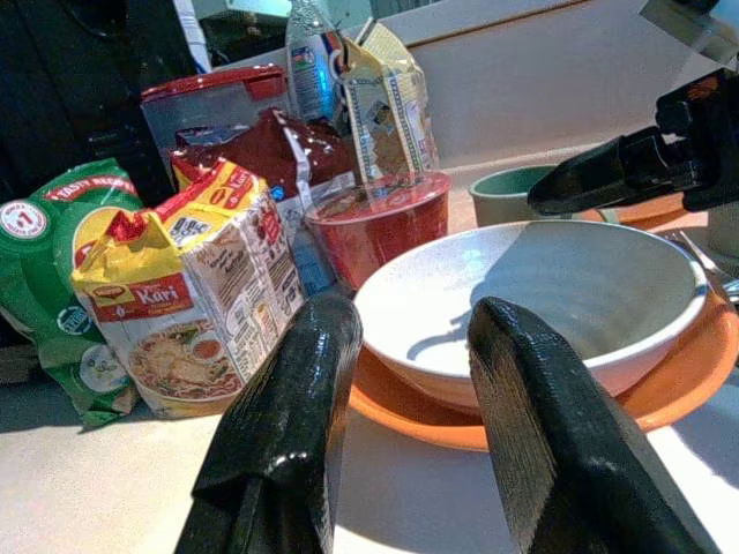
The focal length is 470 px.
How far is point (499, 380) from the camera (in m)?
0.08
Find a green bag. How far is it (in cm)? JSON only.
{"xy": [45, 277], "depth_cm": 29.5}
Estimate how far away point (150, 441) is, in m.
0.31
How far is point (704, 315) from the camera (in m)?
0.20
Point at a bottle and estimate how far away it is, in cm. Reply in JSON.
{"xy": [305, 58], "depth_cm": 53.0}
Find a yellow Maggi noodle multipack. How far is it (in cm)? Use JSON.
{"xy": [185, 312], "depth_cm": 28.2}
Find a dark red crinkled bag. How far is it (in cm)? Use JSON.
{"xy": [260, 144], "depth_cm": 42.0}
